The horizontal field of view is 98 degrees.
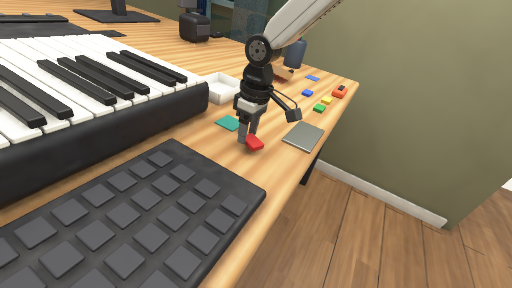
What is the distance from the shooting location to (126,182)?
350mm

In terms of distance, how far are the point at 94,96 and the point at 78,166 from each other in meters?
0.12

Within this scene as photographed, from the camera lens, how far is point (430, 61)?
3.840ft

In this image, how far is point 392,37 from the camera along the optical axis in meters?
1.21

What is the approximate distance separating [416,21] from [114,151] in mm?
1436

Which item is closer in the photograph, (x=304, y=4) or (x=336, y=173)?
(x=304, y=4)

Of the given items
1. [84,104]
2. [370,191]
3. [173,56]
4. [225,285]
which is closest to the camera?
[225,285]

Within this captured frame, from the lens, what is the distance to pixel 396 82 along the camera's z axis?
1284mm

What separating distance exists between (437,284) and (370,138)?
2.814 ft

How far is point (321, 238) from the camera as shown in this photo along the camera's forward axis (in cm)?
127.1

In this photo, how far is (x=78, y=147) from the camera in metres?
0.35

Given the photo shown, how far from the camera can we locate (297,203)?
1450 millimetres

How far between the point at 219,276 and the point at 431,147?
1.52 m

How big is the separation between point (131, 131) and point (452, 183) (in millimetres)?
1734

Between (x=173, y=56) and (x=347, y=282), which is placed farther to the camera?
(x=347, y=282)

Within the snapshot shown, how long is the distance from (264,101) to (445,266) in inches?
61.26

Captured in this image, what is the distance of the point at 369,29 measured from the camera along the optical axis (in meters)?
1.24

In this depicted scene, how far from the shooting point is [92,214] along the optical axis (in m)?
0.30

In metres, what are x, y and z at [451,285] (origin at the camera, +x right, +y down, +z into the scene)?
(1.035, 0.749, 1.186)

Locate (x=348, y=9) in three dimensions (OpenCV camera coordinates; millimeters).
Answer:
(516, -750, 1249)

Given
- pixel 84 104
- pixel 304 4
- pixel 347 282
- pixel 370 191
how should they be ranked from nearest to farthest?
pixel 304 4, pixel 84 104, pixel 347 282, pixel 370 191

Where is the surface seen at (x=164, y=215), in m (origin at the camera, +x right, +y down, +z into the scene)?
(-0.129, 0.101, 0.316)

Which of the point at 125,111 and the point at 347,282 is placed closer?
the point at 125,111
